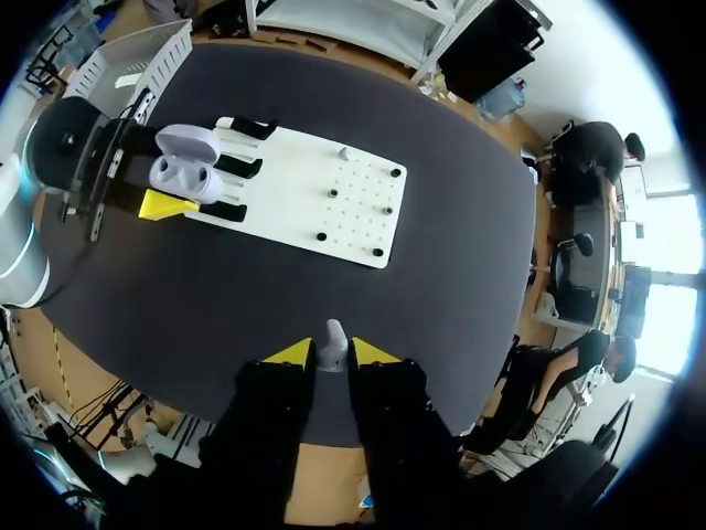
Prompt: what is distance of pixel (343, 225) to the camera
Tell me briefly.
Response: About 0.310 metres.

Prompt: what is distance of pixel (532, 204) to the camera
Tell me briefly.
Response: About 0.410 metres.

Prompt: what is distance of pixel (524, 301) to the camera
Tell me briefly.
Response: About 1.396 metres.

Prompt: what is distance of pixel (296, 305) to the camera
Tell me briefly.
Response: About 0.306 metres.

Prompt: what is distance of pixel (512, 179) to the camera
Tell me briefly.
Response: About 0.392 metres.

